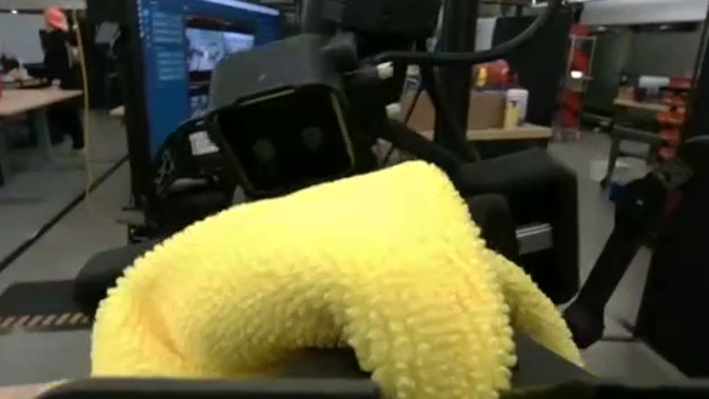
> Please determine how far apart the spot at (x=629, y=63) and the spot at (x=53, y=242) are. [metres] Digits only.
5.27
> what is distance of the yellow towel at (x=332, y=285) to the camera
[metres] Digits only.
0.06
> How far into the scene is the spot at (x=53, y=242), counting from the camera (metres)? Digits only.
3.22
> How far would I have to move to get from the spot at (x=63, y=331) to the yellow towel at (x=332, y=285) in a straight line (metres)? Digits only.
2.74
> How much is the distance from the spot at (x=30, y=233) to the spot at (x=390, y=326) (metres)? Digits only.
4.04
